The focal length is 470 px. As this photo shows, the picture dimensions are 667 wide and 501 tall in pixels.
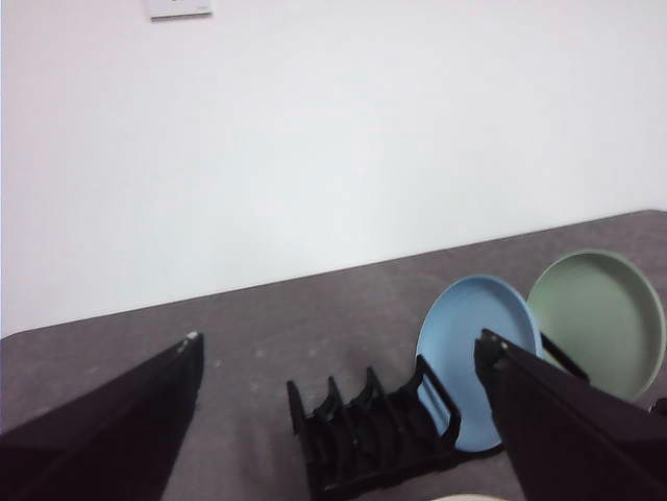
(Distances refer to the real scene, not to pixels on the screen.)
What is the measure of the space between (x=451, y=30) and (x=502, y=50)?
10.6cm

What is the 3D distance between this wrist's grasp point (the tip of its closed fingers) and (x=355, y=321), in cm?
66.4

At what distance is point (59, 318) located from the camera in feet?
2.753

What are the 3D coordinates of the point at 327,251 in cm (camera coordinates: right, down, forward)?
(-2.7, 0.0, 92.2)

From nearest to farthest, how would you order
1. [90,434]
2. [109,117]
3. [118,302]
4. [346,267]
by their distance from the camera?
[90,434], [109,117], [118,302], [346,267]

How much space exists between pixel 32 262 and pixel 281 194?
424mm

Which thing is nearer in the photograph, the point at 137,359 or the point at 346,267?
the point at 137,359

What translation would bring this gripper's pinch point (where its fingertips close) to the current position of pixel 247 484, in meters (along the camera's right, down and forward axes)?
(-0.107, 0.239, 0.409)

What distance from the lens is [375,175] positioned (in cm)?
87.7

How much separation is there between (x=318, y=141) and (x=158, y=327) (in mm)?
420

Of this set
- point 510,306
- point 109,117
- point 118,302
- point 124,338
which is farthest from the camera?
point 118,302

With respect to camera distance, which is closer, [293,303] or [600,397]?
[600,397]

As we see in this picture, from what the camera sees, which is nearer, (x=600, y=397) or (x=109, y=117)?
(x=600, y=397)

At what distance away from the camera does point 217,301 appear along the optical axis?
0.869m

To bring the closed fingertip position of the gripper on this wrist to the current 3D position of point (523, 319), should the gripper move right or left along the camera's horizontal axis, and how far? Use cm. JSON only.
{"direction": "right", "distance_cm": 19.4}

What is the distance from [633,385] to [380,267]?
490mm

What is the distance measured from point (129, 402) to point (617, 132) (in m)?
1.101

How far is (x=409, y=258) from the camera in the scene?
96.5 centimetres

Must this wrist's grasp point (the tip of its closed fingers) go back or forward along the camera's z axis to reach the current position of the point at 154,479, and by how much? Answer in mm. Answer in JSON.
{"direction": "back", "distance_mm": 30}

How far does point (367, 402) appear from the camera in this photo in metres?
0.605

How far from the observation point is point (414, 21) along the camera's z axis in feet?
2.563

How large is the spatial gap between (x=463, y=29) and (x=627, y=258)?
1.720ft

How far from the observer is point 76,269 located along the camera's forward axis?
0.809 meters

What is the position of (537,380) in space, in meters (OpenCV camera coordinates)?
(0.041, 0.027, 0.100)

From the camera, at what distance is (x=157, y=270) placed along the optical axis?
84.8 cm

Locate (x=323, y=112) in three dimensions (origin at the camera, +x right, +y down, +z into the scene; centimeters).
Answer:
(-3.0, -23.6, 80.4)

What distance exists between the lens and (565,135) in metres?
0.943
